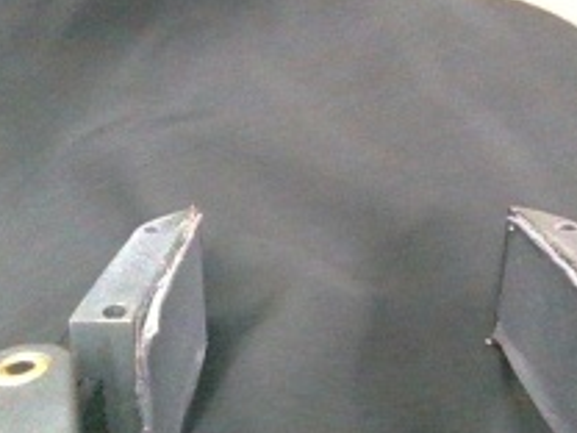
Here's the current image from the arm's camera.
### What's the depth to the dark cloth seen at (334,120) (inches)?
7.6 in from the camera.

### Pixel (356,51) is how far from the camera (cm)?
It's about 21.2 cm away.

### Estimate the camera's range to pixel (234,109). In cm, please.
About 19.3 cm from the camera.

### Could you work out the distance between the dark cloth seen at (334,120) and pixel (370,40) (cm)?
Approximately 4.1 cm.

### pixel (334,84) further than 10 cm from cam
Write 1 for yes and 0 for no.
1

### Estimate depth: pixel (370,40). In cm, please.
Somewhere near 21.5 cm.

